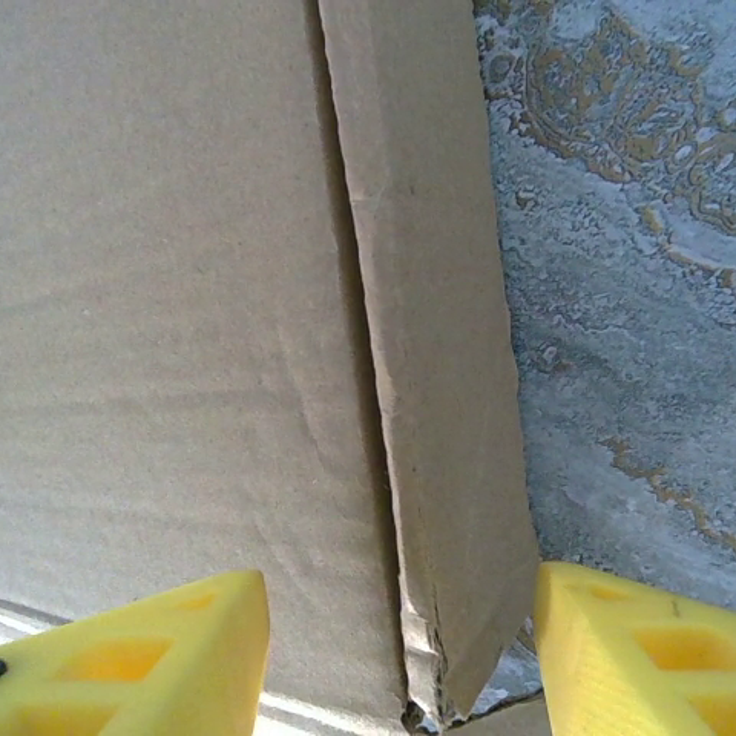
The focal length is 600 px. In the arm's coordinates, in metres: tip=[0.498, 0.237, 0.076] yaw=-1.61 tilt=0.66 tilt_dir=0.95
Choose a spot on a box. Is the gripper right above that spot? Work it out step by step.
Box: pixel (134, 307)
Spot straight below the gripper: (422, 579)
Gap right in the picture ≈ -0.080 m
Gap up in the picture ≈ 0.046 m
Picture right, in the arm's axes = (cos(yaw), sin(yaw)) = (cos(-1.61), sin(-1.61)) = (-0.039, -0.999)
Picture up, in the arm's axes = (-sin(yaw), cos(yaw)) = (0.999, -0.039)
Move = gap right × picture right + gap up × picture up = -0.080 × (-0.039, -0.999) + 0.046 × (0.999, -0.039) = (0.049, 0.078) m
Goal = tip + move = (0.498, 0.237) + (0.049, 0.078) = (0.547, 0.315) m
Length of the move = √(0.049² + 0.078²) = 0.092 m
Lined up (within 0.02 m)? 0.092 ≥ 0.02, so no
